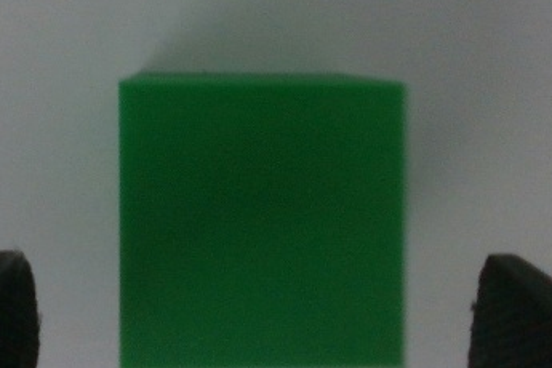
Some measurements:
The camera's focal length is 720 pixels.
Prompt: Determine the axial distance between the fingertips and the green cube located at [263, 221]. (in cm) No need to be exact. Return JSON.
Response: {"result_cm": 2}

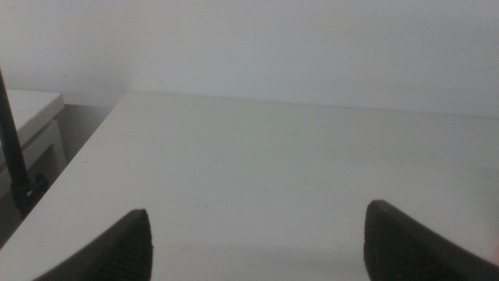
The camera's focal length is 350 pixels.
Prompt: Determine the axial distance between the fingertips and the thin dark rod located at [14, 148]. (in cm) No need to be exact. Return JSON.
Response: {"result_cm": 27}

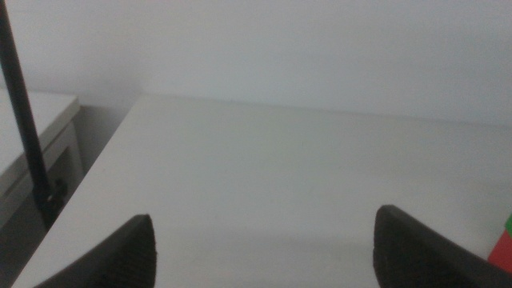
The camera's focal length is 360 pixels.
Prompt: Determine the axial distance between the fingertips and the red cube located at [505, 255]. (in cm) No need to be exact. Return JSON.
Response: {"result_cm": 18}

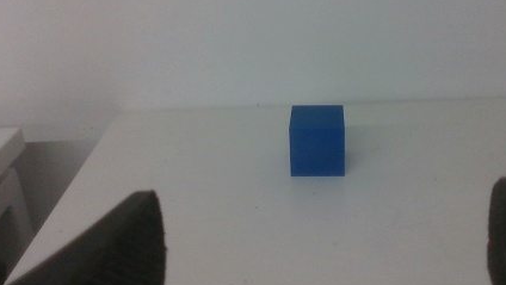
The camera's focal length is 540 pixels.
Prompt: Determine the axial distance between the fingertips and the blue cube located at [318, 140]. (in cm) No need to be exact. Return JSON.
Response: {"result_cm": 34}

